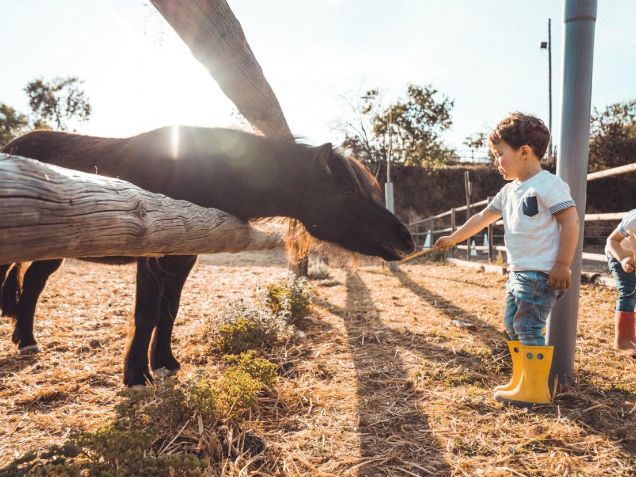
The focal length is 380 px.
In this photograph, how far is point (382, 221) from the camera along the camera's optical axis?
9.09 ft

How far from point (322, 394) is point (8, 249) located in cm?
187

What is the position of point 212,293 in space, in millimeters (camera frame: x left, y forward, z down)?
(1774, 6417, 925)

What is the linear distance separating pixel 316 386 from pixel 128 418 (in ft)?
3.62

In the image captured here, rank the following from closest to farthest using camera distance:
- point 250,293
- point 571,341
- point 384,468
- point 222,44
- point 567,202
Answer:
point 384,468 → point 567,202 → point 571,341 → point 222,44 → point 250,293

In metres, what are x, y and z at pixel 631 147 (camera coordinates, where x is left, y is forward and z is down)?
(-18.29, 21.55, -5.32)

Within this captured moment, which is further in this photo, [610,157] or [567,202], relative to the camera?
[610,157]

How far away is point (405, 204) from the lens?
916 inches

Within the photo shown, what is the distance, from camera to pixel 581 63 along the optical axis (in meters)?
2.32

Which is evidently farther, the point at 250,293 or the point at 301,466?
the point at 250,293

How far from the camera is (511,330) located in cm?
235

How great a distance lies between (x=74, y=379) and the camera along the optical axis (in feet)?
8.96

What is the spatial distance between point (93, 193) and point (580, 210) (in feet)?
8.79

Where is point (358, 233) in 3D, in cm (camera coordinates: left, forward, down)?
(-30, 277, -4)

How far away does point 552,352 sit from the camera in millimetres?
2230

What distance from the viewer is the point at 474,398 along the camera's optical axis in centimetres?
217

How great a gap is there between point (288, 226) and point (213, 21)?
5.62ft

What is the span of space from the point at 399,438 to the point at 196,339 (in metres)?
2.33

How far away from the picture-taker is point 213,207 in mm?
2609

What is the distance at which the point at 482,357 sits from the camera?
2948mm

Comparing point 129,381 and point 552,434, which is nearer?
point 552,434

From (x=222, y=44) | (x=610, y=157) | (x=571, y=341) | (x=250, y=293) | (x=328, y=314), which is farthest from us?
(x=610, y=157)

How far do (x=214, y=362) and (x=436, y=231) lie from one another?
11555 millimetres
